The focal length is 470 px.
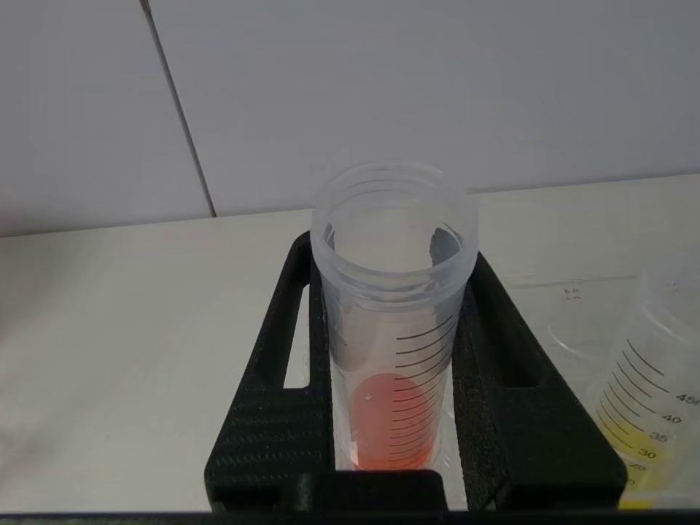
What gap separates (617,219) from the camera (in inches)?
12.81

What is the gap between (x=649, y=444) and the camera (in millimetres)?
121

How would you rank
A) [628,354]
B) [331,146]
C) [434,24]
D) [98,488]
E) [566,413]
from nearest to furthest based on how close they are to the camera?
1. [566,413]
2. [628,354]
3. [98,488]
4. [434,24]
5. [331,146]

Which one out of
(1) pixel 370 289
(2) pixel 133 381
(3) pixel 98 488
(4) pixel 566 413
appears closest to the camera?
(4) pixel 566 413

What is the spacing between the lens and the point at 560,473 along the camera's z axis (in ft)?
0.206

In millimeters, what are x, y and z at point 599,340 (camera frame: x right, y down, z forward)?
(132, 41, 249)

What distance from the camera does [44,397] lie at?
0.256 m

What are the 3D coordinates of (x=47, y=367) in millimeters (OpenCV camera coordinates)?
(-178, 62, 273)

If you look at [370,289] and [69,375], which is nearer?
[370,289]

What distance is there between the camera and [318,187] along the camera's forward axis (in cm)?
36.5

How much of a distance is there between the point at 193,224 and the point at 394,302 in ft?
1.022

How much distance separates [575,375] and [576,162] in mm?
185

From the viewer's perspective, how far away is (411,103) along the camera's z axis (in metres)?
0.322

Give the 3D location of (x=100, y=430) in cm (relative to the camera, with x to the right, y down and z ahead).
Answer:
(-12.8, 8.6, 23.8)

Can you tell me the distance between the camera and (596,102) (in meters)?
0.322

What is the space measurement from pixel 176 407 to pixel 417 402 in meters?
0.170

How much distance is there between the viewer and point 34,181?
355 mm

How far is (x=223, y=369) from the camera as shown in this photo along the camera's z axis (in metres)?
0.260

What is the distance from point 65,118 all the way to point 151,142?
5.8 centimetres

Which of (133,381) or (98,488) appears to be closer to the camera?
(98,488)

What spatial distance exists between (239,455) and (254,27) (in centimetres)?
28.5

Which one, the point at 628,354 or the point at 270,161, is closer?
the point at 628,354
